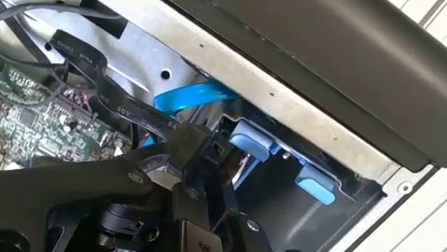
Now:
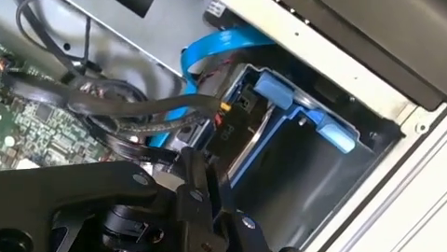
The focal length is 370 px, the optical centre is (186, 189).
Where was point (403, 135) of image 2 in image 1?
[385, 195]
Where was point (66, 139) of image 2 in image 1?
[53, 143]
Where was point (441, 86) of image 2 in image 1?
[427, 150]
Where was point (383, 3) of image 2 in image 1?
[367, 63]
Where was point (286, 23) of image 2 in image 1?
[261, 83]
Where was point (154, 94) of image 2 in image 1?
[141, 97]
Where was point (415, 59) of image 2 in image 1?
[400, 122]
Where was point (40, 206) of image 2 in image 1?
on the gripper
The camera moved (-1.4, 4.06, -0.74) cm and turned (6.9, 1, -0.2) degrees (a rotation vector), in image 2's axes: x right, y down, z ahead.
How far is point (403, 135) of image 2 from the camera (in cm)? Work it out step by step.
Match in image 1: (385, 195)
Lens distortion: small
With the camera's turn undone = (385, 195) rotated by (-6.9, -1, 0.2) degrees = (378, 240)
Shift in y = 240 - 135 = 105 px
Pixels from centre = 240 - 189 = 51 px
Depth = (focal length * move down - pixels from centre * move ahead) / shift = (370 * 4.06 - 51 * (-0.74)) / 105 = (1502.2 - (-37.74)) / 105 = 1539.94 / 105 = 14.7 cm
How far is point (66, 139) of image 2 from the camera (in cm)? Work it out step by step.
Match in image 1: (53, 143)
Lens distortion: small
With the camera's turn undone = (53, 143) rotated by (-6.9, -1, 0.2) degrees = (47, 187)
Shift in y = 187 - 139 = 48 px
Pixels from centre = 187 - 189 = -2 px
Depth = (focal length * move down - pixels from centre * move ahead) / shift = (370 * 4.06 - (-2) * (-0.74)) / 48 = (1502.2 - 1.48) / 48 = 1500.72 / 48 = 31.3 cm
